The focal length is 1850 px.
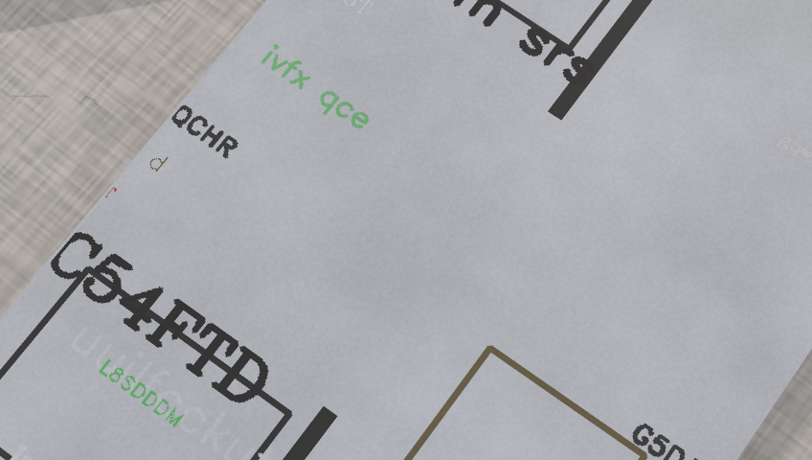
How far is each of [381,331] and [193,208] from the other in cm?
5.0

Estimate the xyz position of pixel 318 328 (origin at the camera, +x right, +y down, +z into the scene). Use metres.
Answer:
(-0.019, 0.021, 0.398)

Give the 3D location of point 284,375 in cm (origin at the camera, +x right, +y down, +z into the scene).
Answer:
(-2.6, 3.1, 39.4)

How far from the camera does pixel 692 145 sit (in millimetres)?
414

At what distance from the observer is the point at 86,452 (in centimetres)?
38.7

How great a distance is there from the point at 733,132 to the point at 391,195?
7.8 cm

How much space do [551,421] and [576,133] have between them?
2.62 inches

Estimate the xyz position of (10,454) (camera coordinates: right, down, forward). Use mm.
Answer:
(-83, 47, 387)

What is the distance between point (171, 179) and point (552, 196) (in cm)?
8.4

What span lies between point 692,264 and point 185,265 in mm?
111

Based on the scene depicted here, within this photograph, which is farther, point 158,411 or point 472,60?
point 472,60

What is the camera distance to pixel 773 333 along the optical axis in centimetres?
40.0

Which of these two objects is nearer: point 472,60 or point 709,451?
point 709,451

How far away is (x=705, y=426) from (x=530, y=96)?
8.4cm

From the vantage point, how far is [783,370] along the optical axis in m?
0.397

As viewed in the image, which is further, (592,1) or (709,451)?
(592,1)

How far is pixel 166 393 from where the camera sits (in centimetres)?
39.2

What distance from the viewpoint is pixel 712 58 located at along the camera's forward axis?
422 mm

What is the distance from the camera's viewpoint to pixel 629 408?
393 mm

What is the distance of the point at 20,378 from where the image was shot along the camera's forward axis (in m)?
0.392

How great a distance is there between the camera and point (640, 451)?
0.390 m
